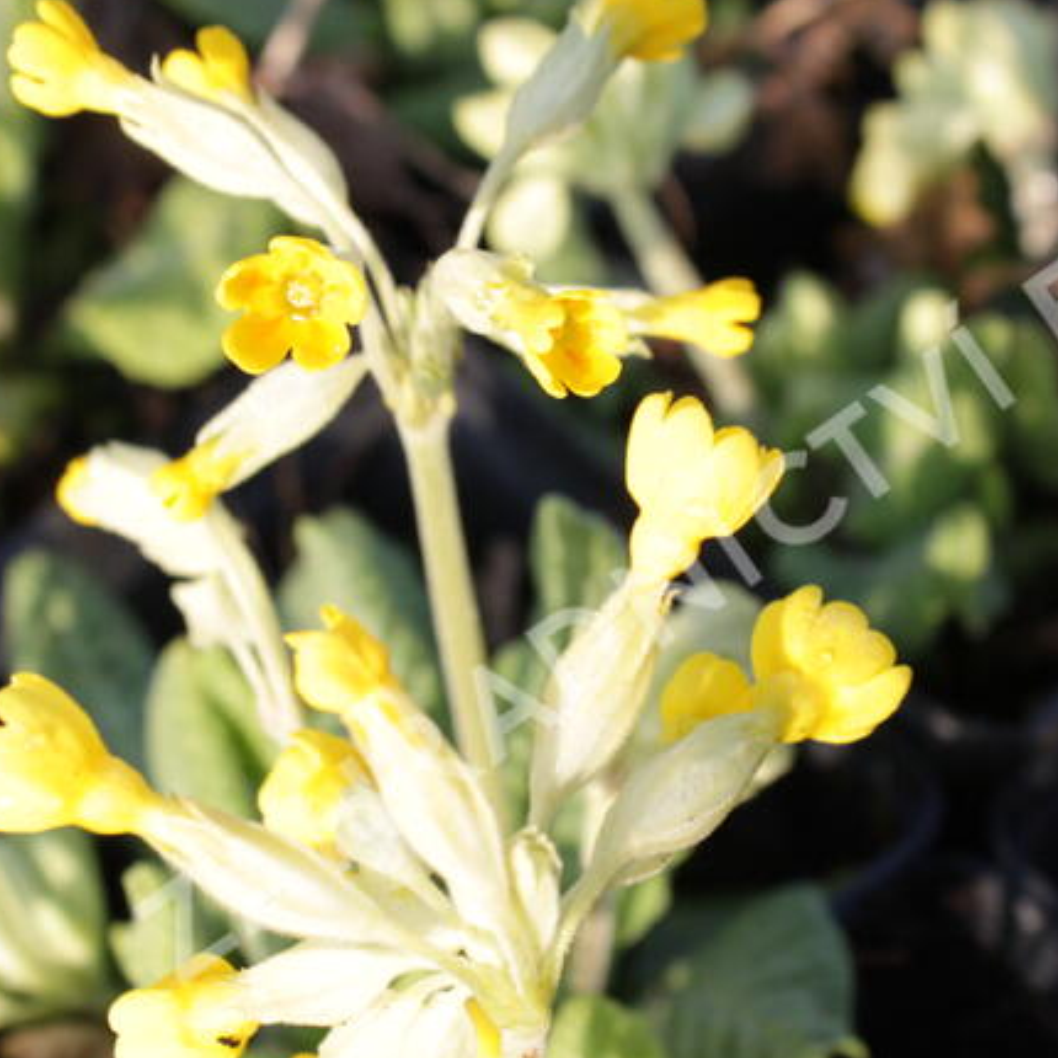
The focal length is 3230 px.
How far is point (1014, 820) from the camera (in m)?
0.35
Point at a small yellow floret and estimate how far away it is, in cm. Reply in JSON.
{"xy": [47, 768], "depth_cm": 23.2}
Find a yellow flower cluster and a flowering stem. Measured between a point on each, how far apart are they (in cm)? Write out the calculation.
Yellow flower cluster: pixel (795, 675), depth ≈ 23.7 cm
Flowering stem: pixel (451, 594), depth ≈ 26.1 cm
Difference across the image ≈ 2.8 cm
Depth difference = 26.1 − 23.7 = 2.4 cm
Distance = √(difference across the image² + depth difference²) = √(2.8² + 2.4²) = 3.7 cm
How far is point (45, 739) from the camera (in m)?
0.23
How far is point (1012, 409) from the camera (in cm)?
37.0
